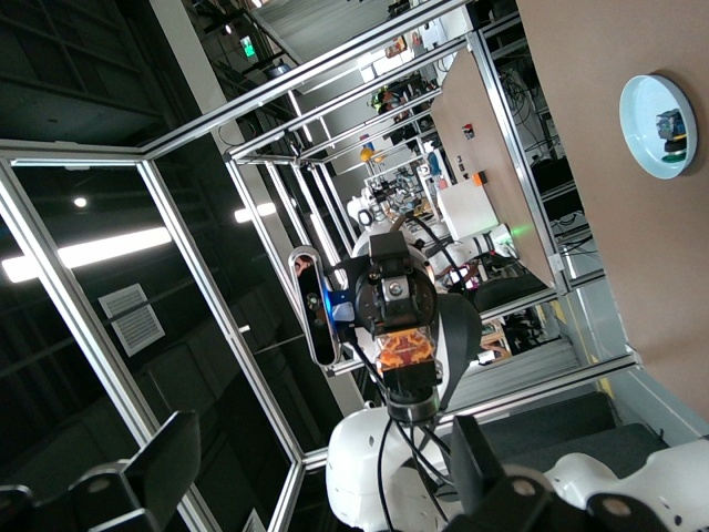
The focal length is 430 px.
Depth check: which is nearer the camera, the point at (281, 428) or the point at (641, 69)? point at (641, 69)
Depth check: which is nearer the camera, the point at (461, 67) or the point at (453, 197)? point at (461, 67)
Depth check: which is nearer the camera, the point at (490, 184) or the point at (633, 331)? point at (633, 331)
